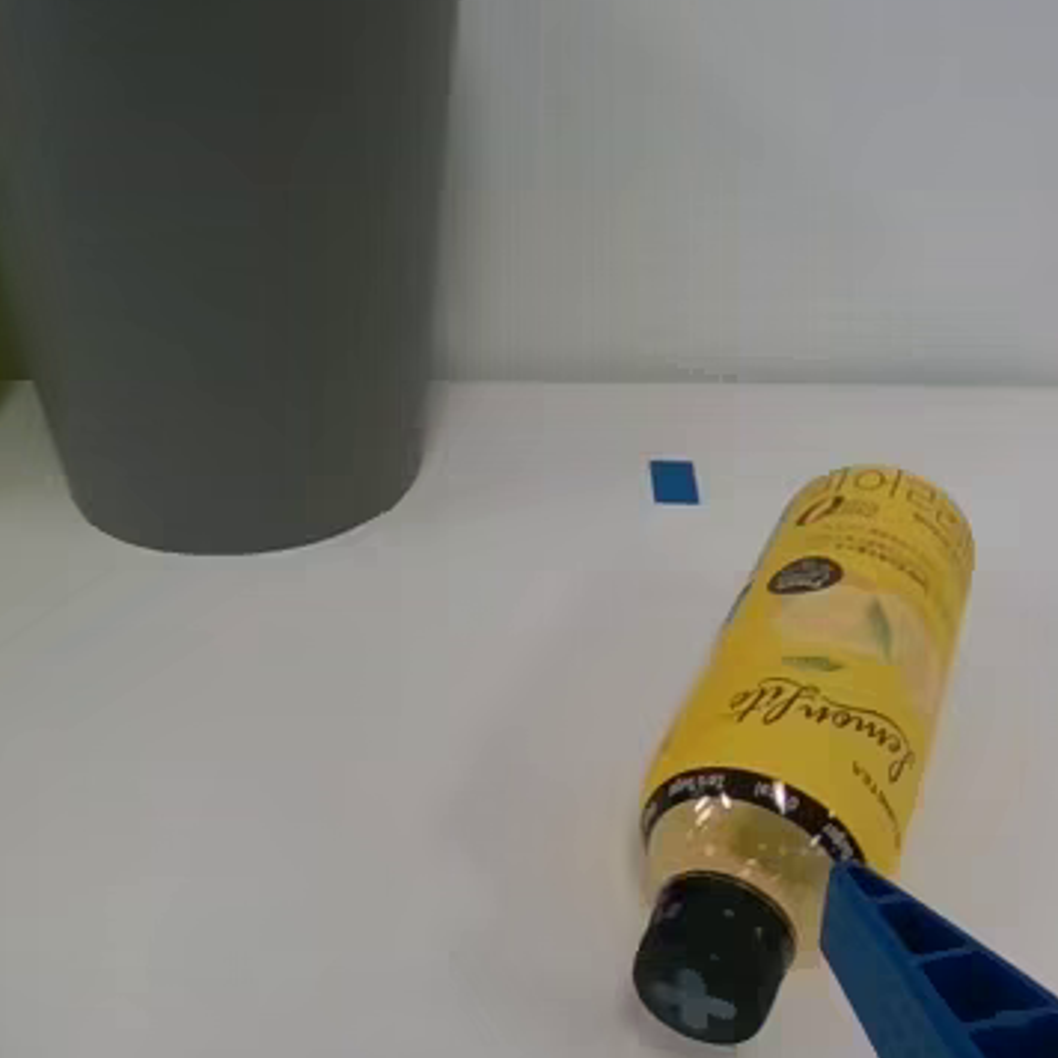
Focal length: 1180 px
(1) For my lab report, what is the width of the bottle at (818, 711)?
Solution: 5.9 centimetres
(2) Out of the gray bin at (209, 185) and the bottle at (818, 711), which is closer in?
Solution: the bottle
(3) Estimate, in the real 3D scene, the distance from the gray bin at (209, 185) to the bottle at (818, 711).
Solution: 24.1 centimetres
